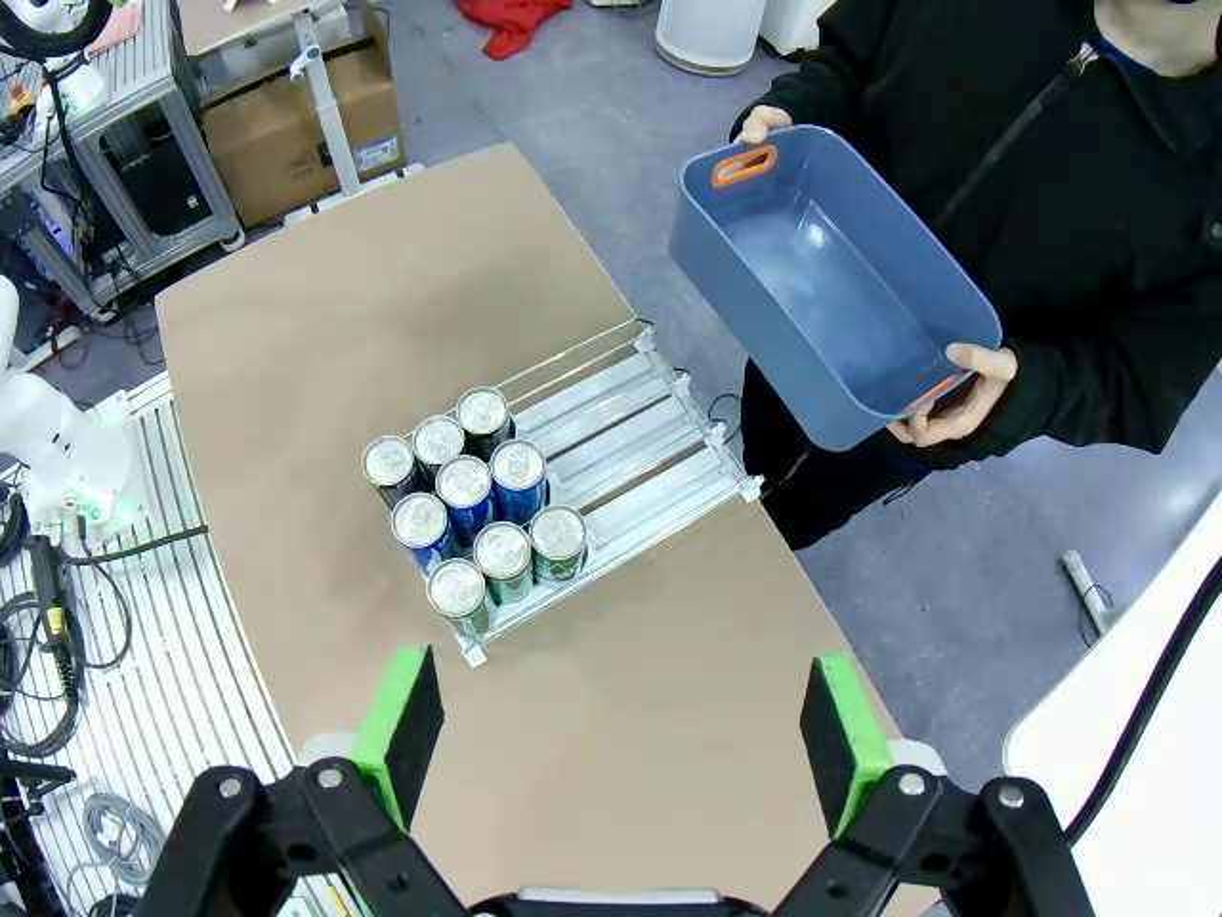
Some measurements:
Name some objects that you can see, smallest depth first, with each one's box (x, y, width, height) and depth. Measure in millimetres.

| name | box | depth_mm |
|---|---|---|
| metal beverage can | [428, 558, 63, 80] | 584 |
| metal beverage can | [474, 522, 61, 84] | 599 |
| metal beverage can | [391, 493, 67, 84] | 601 |
| metal beverage can | [531, 506, 57, 77] | 612 |
| metal beverage can | [435, 455, 58, 93] | 619 |
| metal beverage can | [491, 439, 57, 88] | 630 |
| metal beverage can | [363, 436, 63, 72] | 637 |
| metal beverage can | [412, 415, 54, 65] | 650 |
| metal beverage can | [456, 388, 60, 72] | 665 |
| white metal rack | [456, 319, 304, 348] | 796 |
| brown cardboard box | [202, 36, 205, 189] | 1654 |
| white trash can | [655, 0, 113, 76] | 2156 |

